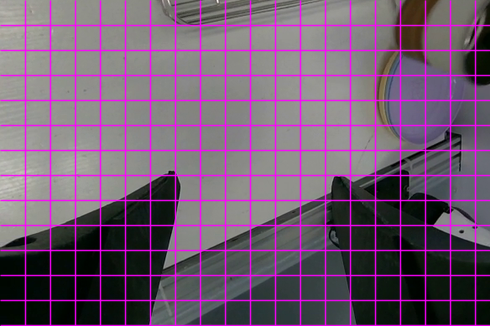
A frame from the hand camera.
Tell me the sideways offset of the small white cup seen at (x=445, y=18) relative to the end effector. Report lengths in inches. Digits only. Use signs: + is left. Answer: -5.5
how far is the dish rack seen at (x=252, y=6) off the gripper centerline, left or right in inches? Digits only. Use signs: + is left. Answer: +0.7
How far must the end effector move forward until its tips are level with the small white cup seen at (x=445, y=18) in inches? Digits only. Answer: 6.0
